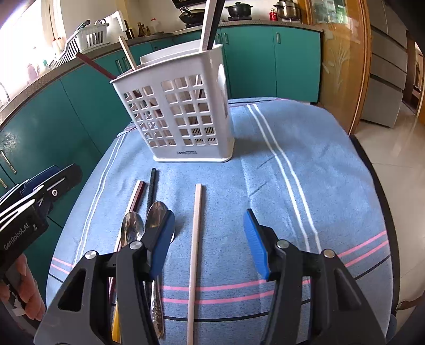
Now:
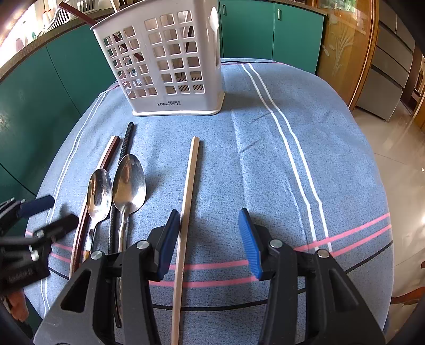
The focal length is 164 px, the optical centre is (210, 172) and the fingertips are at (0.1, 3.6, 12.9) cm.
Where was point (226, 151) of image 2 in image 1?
[238, 195]
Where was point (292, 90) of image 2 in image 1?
[293, 129]
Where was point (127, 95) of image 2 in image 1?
[148, 142]
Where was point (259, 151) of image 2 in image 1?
[265, 193]
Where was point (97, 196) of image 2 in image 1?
[130, 235]
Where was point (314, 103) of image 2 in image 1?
[313, 139]
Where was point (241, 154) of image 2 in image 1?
[250, 197]
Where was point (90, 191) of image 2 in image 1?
[124, 231]
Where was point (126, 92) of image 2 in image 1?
[147, 141]
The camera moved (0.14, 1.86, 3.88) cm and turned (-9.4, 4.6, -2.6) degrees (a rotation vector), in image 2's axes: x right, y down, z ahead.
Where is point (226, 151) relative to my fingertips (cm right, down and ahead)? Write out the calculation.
Match in image 1: (238, 195)
Lens distortion: small
With the camera's turn undone = (238, 195) rotated by (9.4, -4.6, 2.6) degrees = (224, 169)
Disparity in y = 169 − 151 = 18 px
Pixels from centre = 169 − 172 = -3 px
Depth = (focal length × move down − pixels from centre × move ahead) / disparity = (164 × 1.86 − (-3) × 3.88) / 18 = (305.04 − (-11.64)) / 18 = 316.68 / 18 = 17.6 cm
Right of the camera = (x − centre x) × depth / focal length = (226 − 210) × 17.6 / 164 = 1.7 cm
Down from the camera = (y − centre y) × depth / focal length = (151 − 172) × 17.6 / 164 = -2.3 cm
From the fingertips = (right, down, depth) − fingertips = (1.7, -2.3, 17.6) − (0.1, 3.6, 12.9) = (1.6, -5.9, 4.7) cm
Would the fingertips close on that exact spot? no
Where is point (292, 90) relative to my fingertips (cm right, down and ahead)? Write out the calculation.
Match in image 1: (293, 129)
Lens distortion: too large to triangulate
Estimated depth ≈ 21.5 cm
Right of the camera ≈ 13.2 cm
Down from the camera ≈ -13.0 cm
From the fingertips = (right, down, depth) − fingertips = (13.2, -13.0, 21.5) − (0.1, 3.6, 12.9) = (13.1, -16.6, 8.6) cm
Would the fingertips close on that exact spot? no
